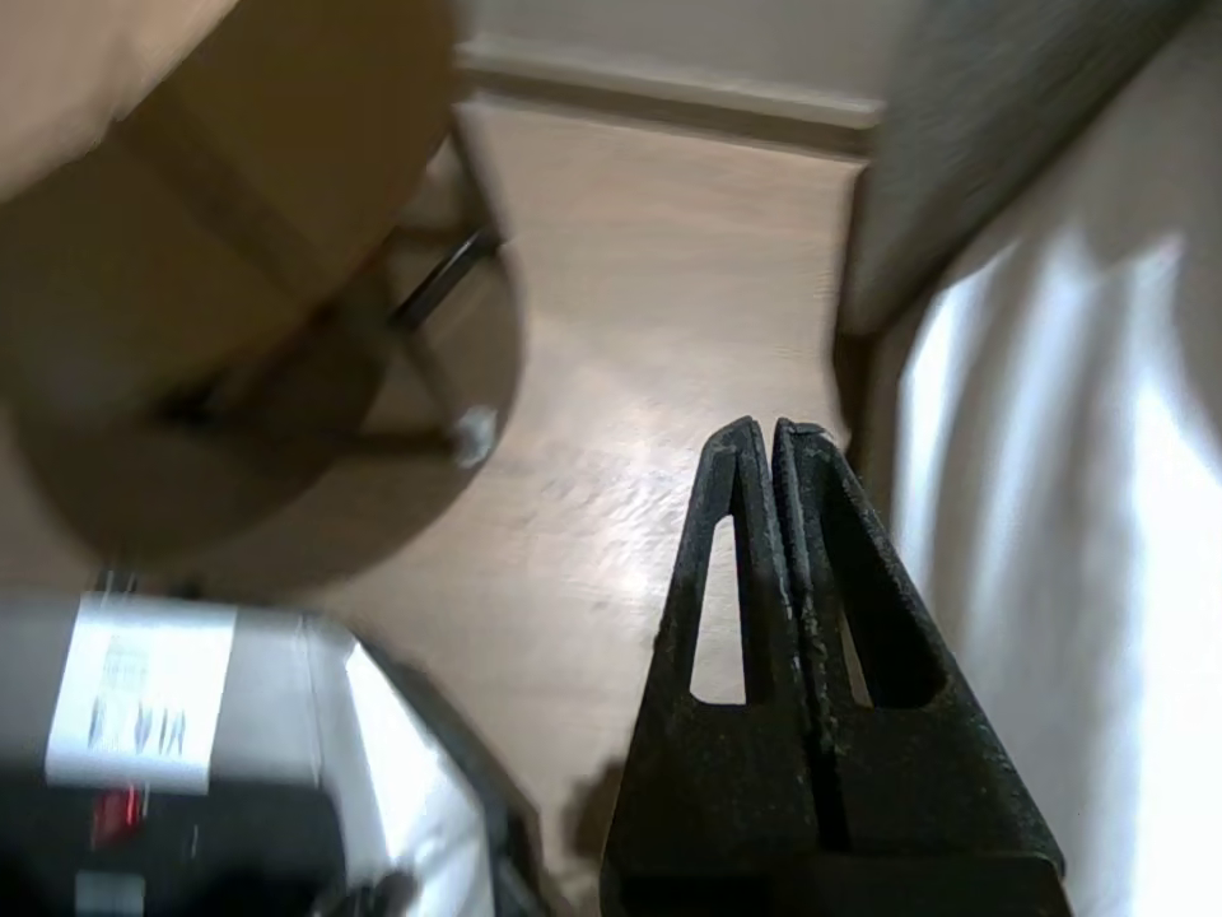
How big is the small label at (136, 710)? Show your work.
Physical span ~ 11.5 cm
Endpoints: (124, 783), (156, 600)
Span in pixels = sqrt((156 - 124)**2 + (783 - 600)**2) = 186 px
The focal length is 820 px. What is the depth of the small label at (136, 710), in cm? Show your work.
Depth = focal length * physical span / span in pixels = 820 * 11.5 / 186 = 50.7 cm
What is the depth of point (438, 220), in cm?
85.2
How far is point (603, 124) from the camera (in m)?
0.902
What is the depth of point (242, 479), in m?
0.797
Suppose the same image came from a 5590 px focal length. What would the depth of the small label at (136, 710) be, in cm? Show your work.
Depth = focal length * physical span / span in pixels = 5590 * 11.5 / 186 = 345.6 cm
